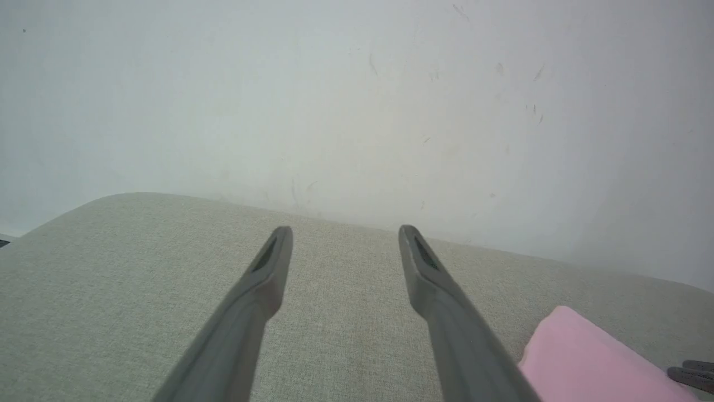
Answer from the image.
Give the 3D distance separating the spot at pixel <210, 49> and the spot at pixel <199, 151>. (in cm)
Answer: 19.4 centimetres
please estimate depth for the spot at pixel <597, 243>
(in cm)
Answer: 55.7 centimetres
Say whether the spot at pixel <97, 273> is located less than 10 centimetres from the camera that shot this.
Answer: No
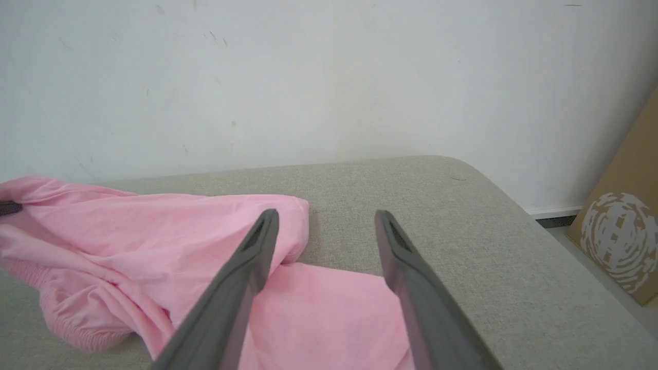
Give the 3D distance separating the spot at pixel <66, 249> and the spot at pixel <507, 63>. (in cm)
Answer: 71.4 centimetres
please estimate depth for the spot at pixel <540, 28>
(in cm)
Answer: 46.2 centimetres
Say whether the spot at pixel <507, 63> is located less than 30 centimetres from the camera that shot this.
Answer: No
